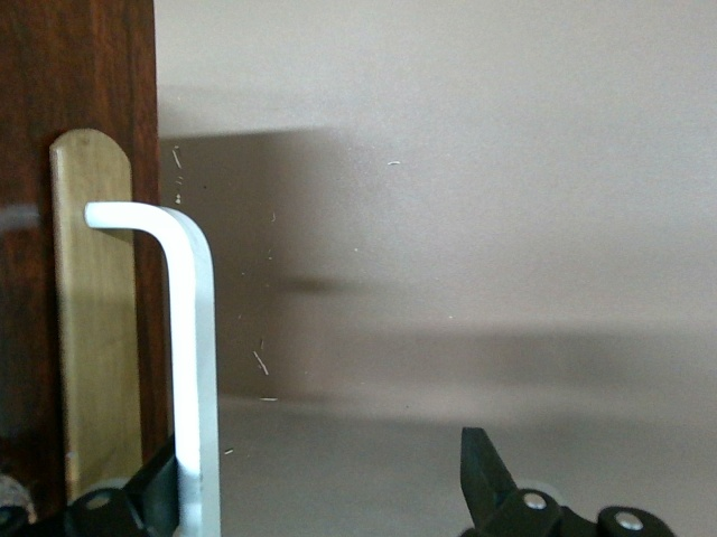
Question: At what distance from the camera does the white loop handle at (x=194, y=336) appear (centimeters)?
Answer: Looks like 11.7 centimeters.

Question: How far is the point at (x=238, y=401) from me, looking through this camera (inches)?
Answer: The point at (x=238, y=401) sits about 11.2 inches away.

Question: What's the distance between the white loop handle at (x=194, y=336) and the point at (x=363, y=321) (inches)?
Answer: It comes to 6.1 inches.

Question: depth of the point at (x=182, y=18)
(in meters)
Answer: Its depth is about 0.268 meters.

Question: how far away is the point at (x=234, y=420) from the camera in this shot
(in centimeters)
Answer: Somewhere near 28.6 centimeters.

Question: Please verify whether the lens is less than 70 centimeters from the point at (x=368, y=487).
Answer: yes

